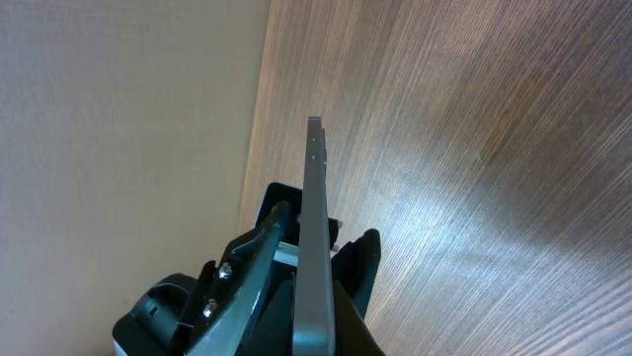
Q: If you measured from the camera, how much farther would the spot at (225, 131) be than the spot at (579, 256), in mm? No need to be exact. Write numbers in words.
A: Three hundred twenty-seven millimetres
Q: Distance of the spot at (100, 72) from the lens, in mm? No need to be exact. Write numbers in words.
A: Four hundred eight millimetres
Q: Of the two, the spot at (105, 215) and the spot at (353, 107), which one is farther back?
A: The spot at (105, 215)
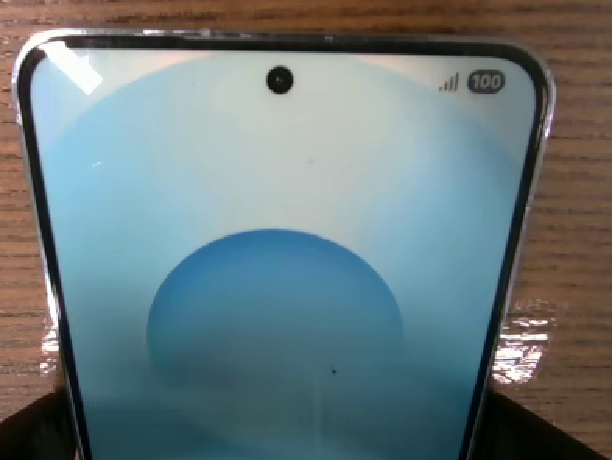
Q: If you measured from the camera, how much farther would the spot at (590, 418) be than the spot at (61, 19), in mm? No need to be exact. Write numbers in words.
A: Thirty-one millimetres
Q: Distance of the spot at (379, 265) from the lens, in mm? No need to be exact. Write numbers in words.
A: Seventy-five millimetres
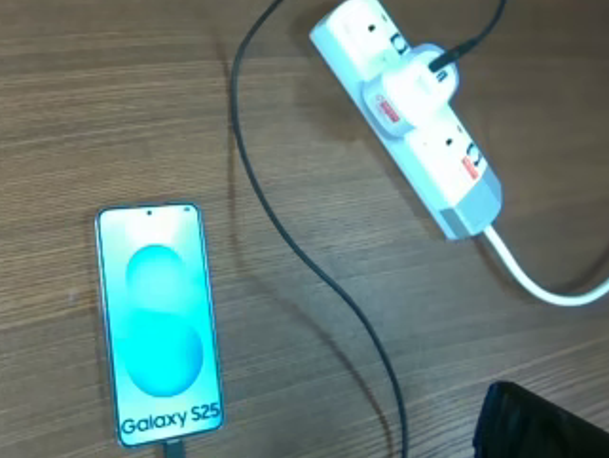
Q: If you measured from the camera, how much farther would the spot at (327, 350) be than the spot at (50, 348), in mm? No need to be exact. Write numbers in words.
A: One hundred two millimetres
Q: Distance of the spot at (306, 253) from the lens, in mm? No need to be exact. Write numbers in words.
A: Four hundred fifty-five millimetres
